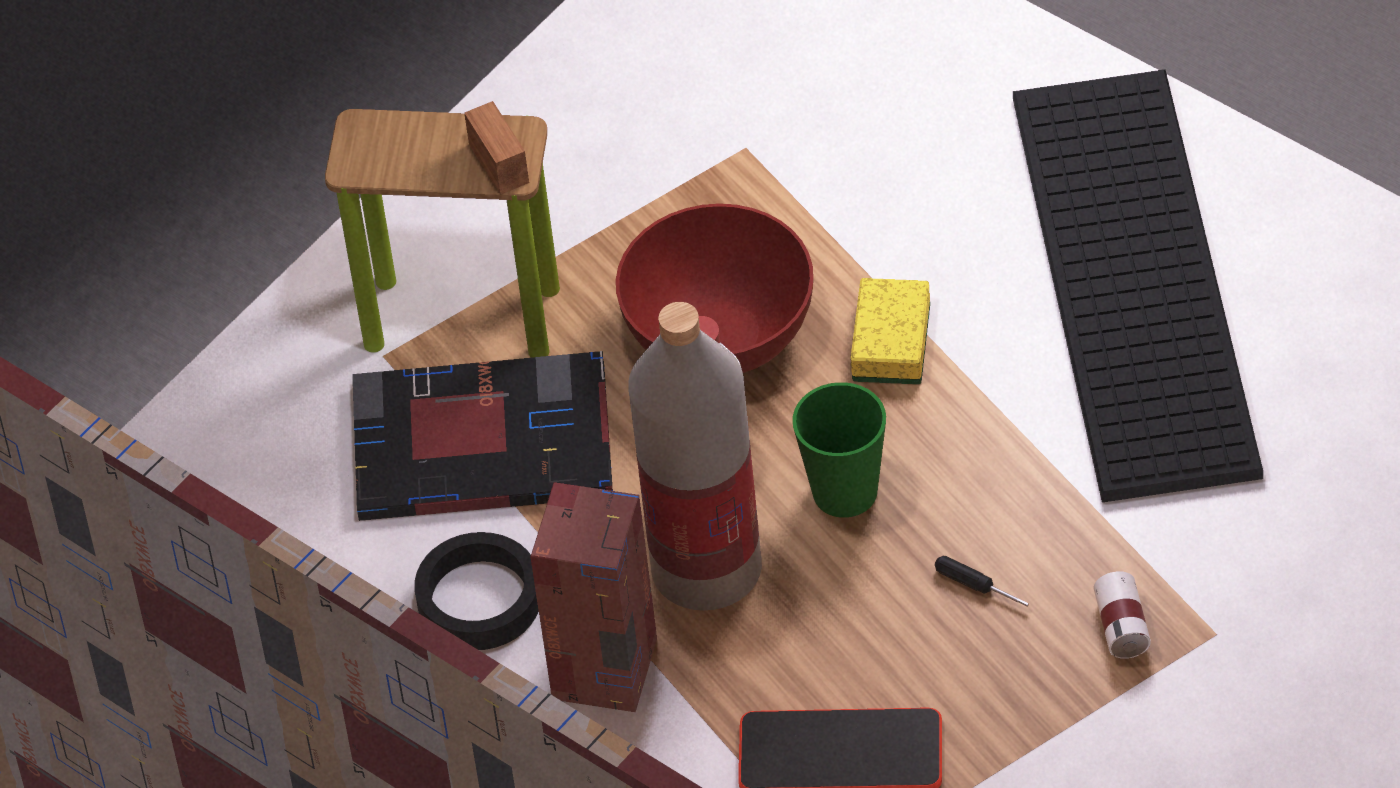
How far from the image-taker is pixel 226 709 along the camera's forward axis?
13.756 ft

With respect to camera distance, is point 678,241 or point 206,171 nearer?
point 678,241

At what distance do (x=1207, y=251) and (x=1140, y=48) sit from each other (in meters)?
1.069

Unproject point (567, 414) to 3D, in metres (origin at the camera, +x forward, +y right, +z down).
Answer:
(4.752, -0.107, 0.017)

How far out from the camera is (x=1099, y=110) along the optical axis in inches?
193.40

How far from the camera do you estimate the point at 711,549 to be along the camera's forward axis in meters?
4.577

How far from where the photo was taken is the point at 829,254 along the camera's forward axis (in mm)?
4856

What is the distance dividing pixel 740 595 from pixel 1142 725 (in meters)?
0.338

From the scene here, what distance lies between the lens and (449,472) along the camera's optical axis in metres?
4.723

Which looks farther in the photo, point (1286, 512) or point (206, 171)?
point (206, 171)

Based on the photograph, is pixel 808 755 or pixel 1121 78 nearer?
pixel 808 755

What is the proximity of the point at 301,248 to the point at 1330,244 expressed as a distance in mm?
1308

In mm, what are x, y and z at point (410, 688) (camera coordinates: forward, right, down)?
(3963, -195, 198)

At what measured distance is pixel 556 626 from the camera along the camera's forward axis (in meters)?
4.513

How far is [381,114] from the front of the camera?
4708 mm

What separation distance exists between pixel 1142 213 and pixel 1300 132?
96.8 cm

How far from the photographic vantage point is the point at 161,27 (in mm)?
5966
